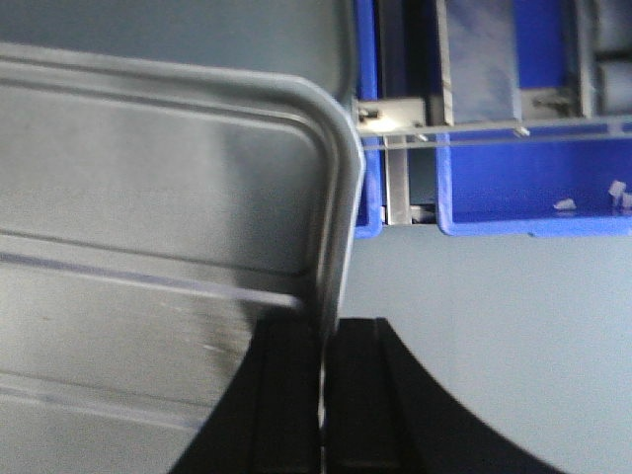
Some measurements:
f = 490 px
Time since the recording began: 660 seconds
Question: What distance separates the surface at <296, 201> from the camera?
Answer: The surface at <296, 201> sits about 13.2 cm away.

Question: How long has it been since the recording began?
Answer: 660 seconds

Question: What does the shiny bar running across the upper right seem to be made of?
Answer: It seems to be made of metal.

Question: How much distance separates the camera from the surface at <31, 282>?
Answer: I'd estimate 14.5 cm.

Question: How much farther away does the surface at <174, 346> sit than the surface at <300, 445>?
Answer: 7.0 cm more distance.

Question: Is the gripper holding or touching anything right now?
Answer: Its dark tips are right at a rim in the middle of the view, but I can't tell for sure whether they are gripping it.

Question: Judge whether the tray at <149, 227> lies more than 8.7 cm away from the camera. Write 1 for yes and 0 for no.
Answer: 1

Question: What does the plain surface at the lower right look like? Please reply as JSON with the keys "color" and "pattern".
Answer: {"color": "pale grey", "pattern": "plain"}

